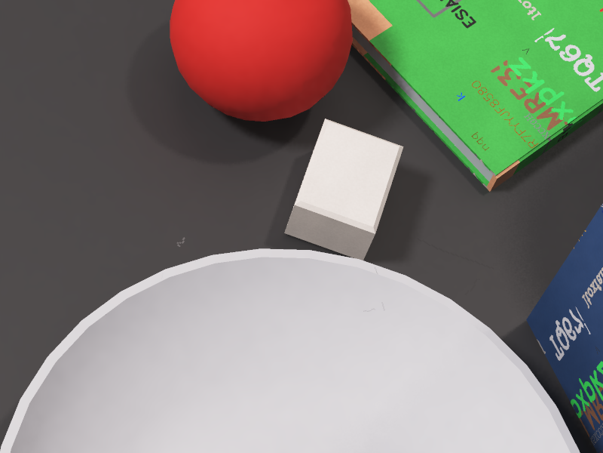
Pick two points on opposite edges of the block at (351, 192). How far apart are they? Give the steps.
Physical size: about 2.8 cm
Edge pixels: (305, 176), (384, 204)
Apparent size = sqrt((384 - 305)^2 + (204 - 176)^2) = 84 px
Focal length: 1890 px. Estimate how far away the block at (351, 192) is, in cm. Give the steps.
Distance from the camera = focal length * physical size / apparent size = 1890 * 2.8 / 84 = 63.0 cm
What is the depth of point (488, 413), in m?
0.60
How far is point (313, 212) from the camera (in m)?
0.63
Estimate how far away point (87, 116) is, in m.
0.65
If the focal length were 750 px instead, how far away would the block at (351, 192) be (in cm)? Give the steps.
Distance from the camera = focal length * physical size / apparent size = 750 * 2.8 / 84 = 25.0 cm
